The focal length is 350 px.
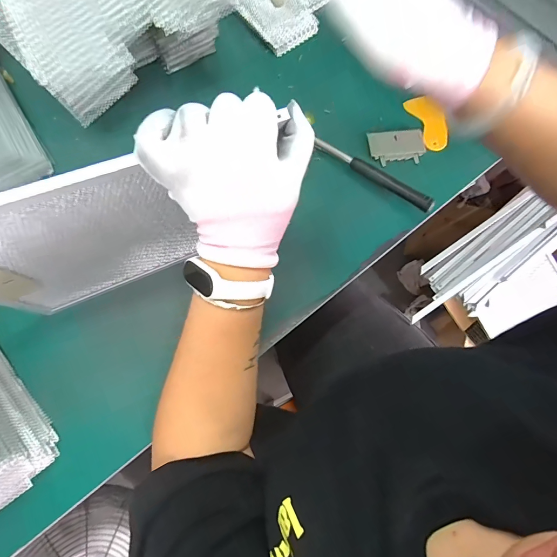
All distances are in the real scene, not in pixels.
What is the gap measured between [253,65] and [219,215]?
0.45 metres

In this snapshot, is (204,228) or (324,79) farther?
(324,79)

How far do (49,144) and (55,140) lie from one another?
0.01 m

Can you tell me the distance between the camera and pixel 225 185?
257 millimetres

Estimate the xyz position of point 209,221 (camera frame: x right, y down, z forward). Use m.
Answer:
(-0.055, -0.045, 0.277)

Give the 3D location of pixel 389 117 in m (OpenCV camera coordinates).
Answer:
(0.177, -0.255, 0.556)

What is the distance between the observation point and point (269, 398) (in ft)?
3.71

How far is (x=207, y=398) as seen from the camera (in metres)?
0.30

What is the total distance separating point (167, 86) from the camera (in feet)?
1.93

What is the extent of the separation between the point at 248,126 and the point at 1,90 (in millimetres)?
511

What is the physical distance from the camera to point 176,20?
42.8 cm

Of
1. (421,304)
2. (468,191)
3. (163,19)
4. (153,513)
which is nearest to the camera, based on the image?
(153,513)

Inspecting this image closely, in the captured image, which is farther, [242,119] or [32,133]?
[32,133]

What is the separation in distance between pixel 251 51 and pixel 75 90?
1.020 ft

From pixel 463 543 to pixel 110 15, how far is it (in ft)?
2.00

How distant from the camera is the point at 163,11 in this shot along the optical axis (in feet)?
1.40

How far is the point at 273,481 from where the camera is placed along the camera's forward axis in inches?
11.37

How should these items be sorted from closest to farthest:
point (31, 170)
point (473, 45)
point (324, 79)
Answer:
1. point (473, 45)
2. point (31, 170)
3. point (324, 79)

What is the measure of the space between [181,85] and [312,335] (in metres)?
0.48

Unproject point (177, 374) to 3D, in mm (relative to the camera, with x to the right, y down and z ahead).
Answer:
(-90, 86, 313)

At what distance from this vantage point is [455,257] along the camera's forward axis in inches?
28.07

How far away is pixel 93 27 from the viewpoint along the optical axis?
0.43m

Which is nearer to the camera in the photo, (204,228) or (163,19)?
(204,228)
